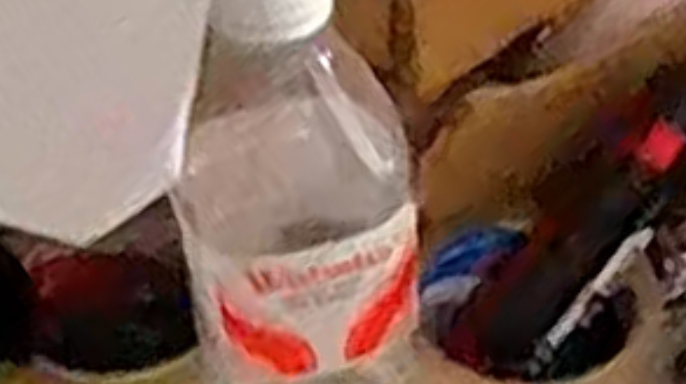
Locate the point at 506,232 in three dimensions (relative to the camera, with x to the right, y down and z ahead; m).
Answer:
(0.058, 0.015, 0.532)

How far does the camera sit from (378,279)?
1.317 ft

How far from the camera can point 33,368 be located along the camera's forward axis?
1.671 feet

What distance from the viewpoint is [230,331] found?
1.329 ft

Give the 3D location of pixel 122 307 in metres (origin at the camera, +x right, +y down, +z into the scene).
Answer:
(-0.078, 0.041, 0.540)

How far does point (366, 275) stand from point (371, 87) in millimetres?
51

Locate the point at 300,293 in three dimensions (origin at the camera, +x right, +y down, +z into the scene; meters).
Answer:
(-0.011, 0.027, 0.395)

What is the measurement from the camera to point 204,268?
40.2 centimetres

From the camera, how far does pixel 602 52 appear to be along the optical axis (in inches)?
19.88

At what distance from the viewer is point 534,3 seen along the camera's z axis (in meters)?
0.476

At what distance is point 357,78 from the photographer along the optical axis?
40.2 centimetres

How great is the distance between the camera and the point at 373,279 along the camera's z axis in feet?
1.313

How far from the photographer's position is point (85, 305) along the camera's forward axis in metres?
0.538
